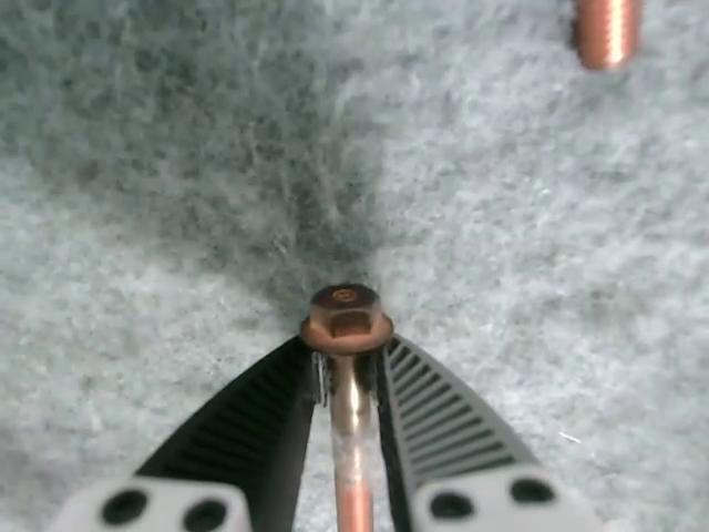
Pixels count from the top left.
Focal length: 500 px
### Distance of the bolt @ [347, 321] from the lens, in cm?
11.1

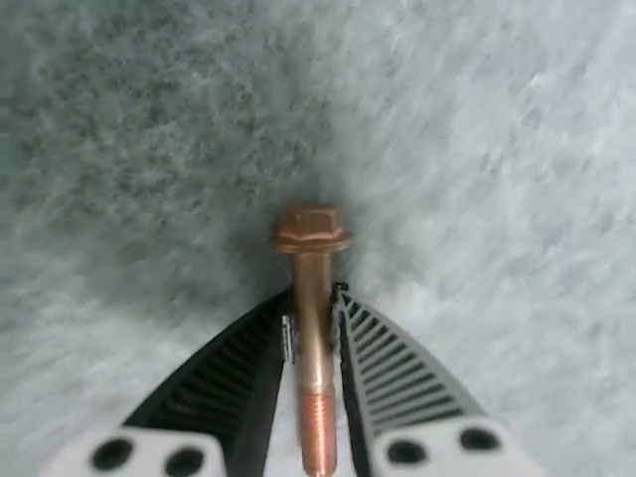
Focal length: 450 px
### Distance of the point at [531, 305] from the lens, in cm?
11.8

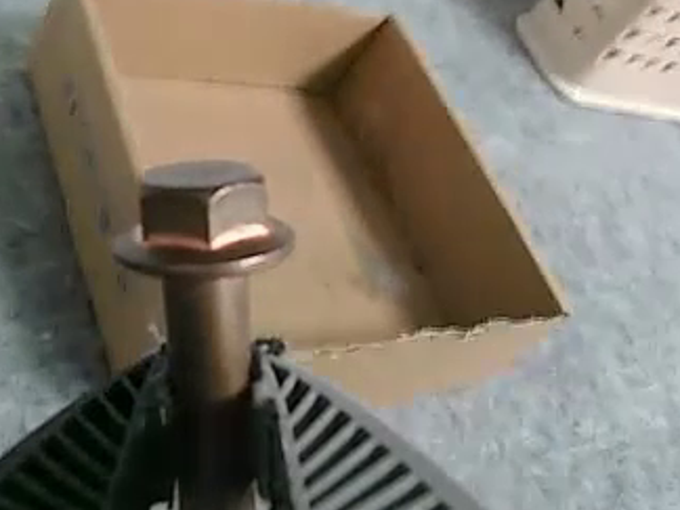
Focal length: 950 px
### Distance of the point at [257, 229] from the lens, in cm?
11.3

